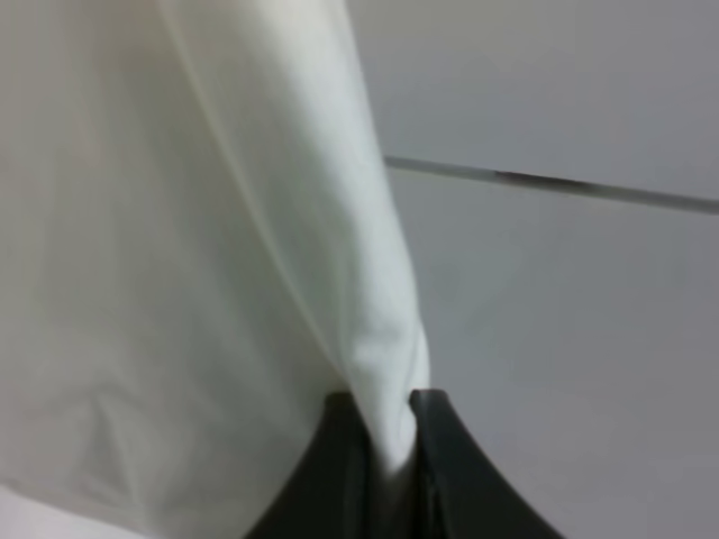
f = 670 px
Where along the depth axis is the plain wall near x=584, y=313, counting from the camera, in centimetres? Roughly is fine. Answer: 35
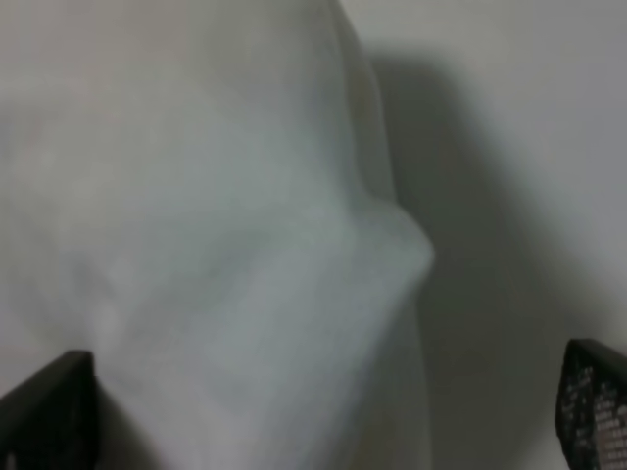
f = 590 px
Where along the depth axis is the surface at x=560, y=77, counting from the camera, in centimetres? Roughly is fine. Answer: 13
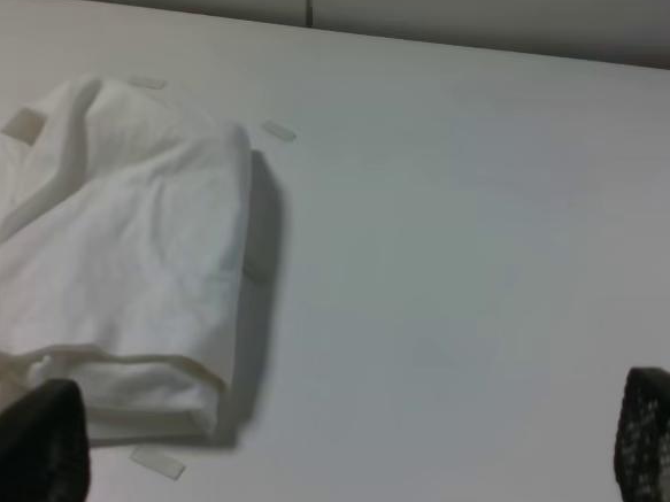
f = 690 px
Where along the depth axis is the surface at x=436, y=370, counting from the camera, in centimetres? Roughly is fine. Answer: 40
